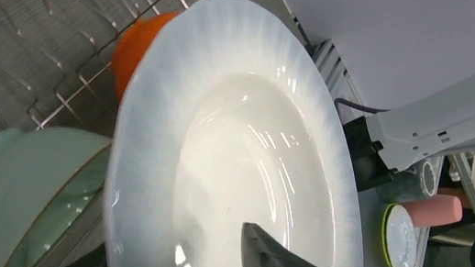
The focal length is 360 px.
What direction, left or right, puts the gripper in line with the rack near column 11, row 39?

Left

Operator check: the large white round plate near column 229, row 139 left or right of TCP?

Right

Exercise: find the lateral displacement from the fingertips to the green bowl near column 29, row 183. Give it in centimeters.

8.8 cm to the left

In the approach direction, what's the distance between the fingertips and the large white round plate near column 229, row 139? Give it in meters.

0.052 m

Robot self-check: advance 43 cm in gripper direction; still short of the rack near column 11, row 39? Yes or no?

No

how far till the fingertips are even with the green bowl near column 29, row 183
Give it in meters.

0.041 m

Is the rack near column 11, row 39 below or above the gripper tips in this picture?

Above

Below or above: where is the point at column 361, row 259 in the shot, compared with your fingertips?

Below

